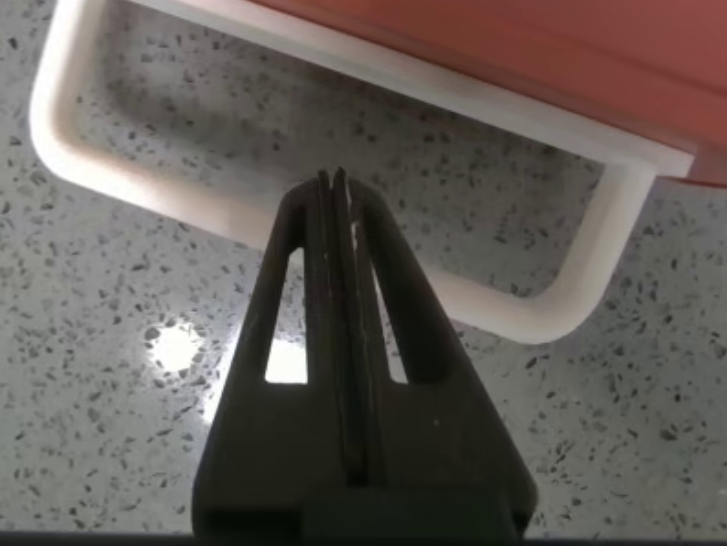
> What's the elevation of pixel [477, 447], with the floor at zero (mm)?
122
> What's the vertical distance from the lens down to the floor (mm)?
189
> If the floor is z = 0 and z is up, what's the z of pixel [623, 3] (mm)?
76
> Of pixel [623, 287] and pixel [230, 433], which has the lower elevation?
pixel [623, 287]
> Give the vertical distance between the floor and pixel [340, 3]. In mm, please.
77
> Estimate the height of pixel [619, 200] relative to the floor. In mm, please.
45
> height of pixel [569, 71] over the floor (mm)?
78
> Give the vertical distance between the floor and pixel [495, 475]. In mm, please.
125
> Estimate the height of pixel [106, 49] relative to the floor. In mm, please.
0
